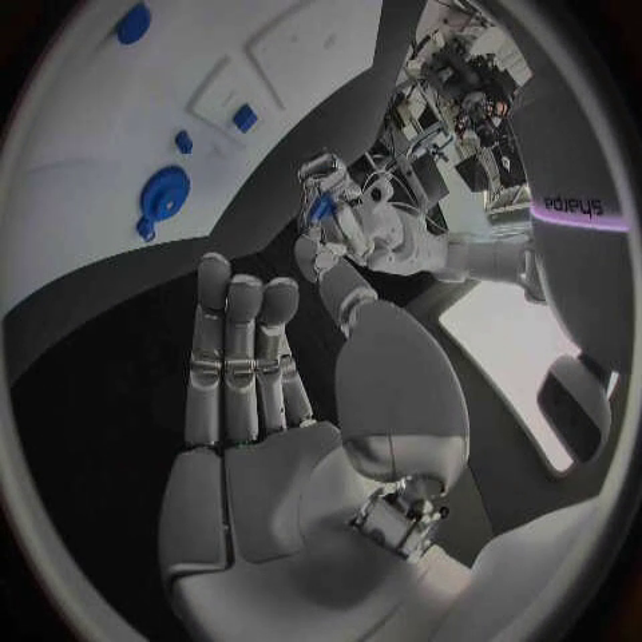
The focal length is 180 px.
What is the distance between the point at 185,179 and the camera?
0.488 ft

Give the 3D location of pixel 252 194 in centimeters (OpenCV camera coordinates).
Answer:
(-12.9, -20.6, 32.3)

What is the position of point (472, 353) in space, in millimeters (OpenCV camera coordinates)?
(1728, 294, 1530)

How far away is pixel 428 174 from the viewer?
108.8cm

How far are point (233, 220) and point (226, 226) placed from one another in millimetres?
19

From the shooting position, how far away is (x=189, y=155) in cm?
13.6

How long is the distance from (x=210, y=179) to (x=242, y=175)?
0.218ft

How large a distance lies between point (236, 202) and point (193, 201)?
0.368 feet

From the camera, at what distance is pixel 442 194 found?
110.7cm

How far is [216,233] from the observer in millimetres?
335

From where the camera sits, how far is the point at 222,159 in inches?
7.21

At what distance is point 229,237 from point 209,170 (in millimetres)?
236

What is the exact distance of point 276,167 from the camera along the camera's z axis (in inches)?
11.91

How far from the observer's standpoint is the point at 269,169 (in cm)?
29.0

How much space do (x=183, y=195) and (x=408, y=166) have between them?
57.88 inches

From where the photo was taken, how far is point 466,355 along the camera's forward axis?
162.2cm

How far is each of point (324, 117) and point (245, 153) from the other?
160 mm

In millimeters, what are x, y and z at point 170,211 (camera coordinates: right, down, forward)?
(-169, -102, 157)
